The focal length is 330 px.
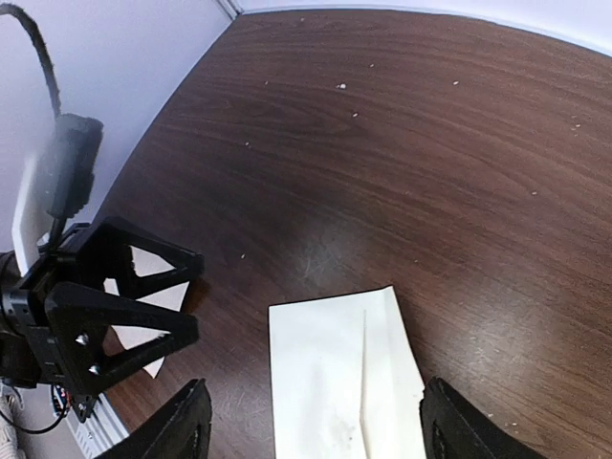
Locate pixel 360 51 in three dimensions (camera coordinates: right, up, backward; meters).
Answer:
(0.068, 0.239, -0.392)

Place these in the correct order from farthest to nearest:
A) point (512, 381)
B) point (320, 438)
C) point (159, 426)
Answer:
point (320, 438), point (512, 381), point (159, 426)

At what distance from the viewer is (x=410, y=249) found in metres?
0.273

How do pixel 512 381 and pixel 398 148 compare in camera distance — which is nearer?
pixel 512 381

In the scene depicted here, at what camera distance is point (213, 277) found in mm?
347

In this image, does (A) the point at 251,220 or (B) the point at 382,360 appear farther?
(A) the point at 251,220

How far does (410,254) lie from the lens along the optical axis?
27.1 centimetres

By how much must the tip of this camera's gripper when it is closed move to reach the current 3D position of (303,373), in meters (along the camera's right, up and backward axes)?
(-0.008, -0.074, -0.175)

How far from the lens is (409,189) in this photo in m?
0.293

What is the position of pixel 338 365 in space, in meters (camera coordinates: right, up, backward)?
(0.023, -0.117, -0.258)

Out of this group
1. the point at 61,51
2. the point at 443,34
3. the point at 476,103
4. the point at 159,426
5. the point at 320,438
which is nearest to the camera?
the point at 159,426

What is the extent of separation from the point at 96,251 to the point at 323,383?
0.681 ft

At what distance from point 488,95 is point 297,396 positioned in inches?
14.02

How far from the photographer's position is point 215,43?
1.875 ft

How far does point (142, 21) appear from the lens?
19.09 inches

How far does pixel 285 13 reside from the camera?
0.512 metres

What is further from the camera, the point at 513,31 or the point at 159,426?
the point at 513,31

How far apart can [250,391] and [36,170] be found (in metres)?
0.258

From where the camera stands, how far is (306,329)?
11.09 inches

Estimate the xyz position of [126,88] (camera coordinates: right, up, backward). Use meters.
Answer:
(-0.360, 0.272, -0.525)

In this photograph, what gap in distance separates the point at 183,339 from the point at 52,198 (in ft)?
0.338

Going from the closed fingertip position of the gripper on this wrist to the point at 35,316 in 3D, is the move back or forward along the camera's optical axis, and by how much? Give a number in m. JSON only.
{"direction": "forward", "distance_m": 0.027}

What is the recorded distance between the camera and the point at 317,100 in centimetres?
38.4

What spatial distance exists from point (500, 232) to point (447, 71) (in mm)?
203

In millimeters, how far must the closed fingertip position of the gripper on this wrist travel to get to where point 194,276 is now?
157

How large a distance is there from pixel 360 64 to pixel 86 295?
0.391 meters

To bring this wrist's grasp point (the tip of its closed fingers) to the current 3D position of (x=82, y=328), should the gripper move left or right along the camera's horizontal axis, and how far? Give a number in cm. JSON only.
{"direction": "left", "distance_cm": 11.2}
